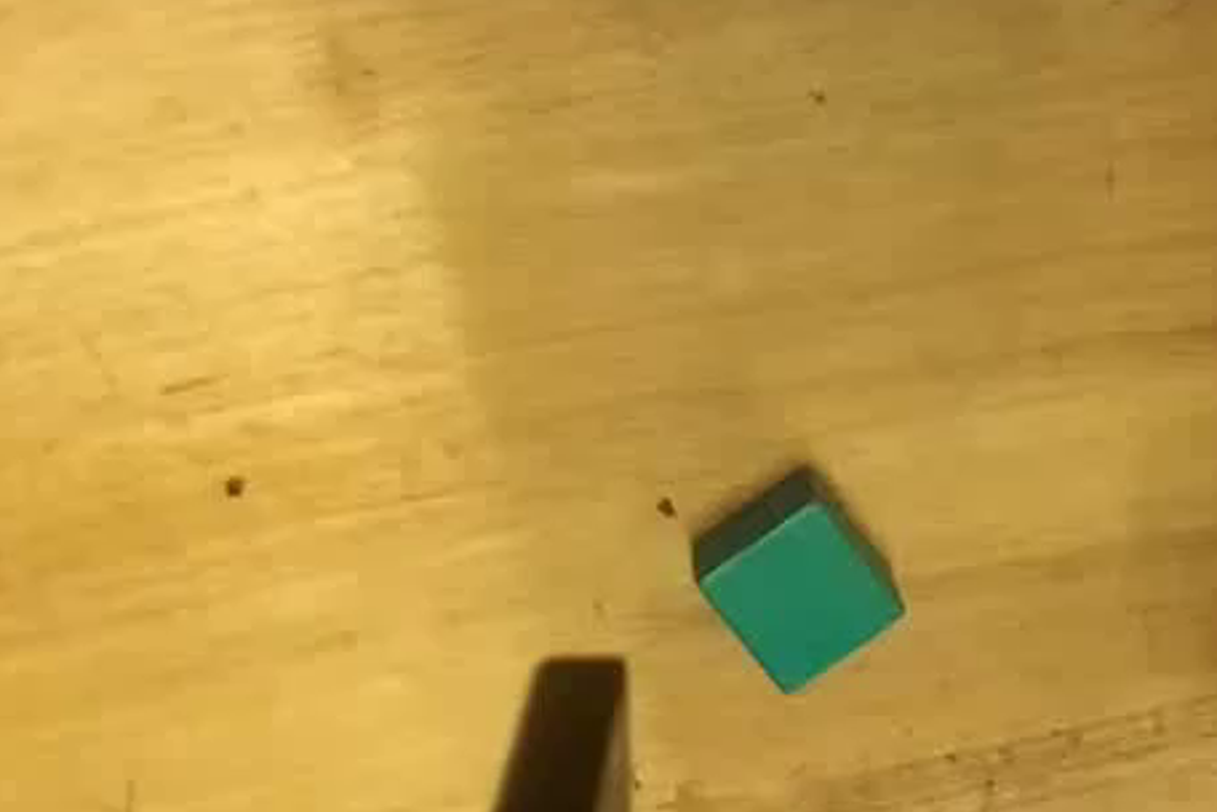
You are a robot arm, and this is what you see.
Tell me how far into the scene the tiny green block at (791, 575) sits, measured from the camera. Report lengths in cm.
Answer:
41.2 cm.
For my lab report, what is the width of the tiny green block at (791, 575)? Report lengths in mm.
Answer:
34 mm.
